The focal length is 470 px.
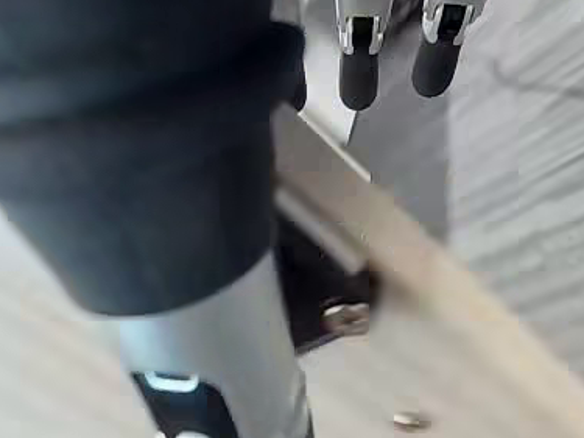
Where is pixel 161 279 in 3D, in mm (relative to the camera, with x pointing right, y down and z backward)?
(-17, 8, -62)

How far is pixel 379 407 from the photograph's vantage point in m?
0.17

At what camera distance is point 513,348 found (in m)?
0.15

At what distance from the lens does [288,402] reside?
0.08 meters

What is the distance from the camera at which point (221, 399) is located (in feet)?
0.24

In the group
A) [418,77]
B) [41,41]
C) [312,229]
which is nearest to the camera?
[41,41]

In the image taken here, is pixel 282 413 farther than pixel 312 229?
No

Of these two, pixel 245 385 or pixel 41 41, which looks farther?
pixel 245 385

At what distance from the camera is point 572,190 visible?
1109mm

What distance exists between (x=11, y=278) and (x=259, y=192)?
0.12 meters

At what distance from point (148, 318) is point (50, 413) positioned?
6.30 inches

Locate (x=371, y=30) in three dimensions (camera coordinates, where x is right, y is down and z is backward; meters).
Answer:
(0.030, -0.071, -0.175)

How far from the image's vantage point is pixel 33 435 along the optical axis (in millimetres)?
200

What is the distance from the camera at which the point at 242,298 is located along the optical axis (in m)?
0.07

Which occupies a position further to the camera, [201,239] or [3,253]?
[3,253]

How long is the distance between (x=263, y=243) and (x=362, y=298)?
6.6 cm

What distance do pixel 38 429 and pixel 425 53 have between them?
0.21 meters

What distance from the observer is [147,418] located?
0.19 meters

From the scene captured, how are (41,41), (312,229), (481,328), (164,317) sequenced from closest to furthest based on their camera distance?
(41,41) → (164,317) → (312,229) → (481,328)

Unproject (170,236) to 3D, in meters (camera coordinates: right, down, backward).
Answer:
(-0.015, 0.002, -0.060)

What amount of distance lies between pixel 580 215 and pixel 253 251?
116.8 centimetres

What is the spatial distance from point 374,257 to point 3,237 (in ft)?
0.35

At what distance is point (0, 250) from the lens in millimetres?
144
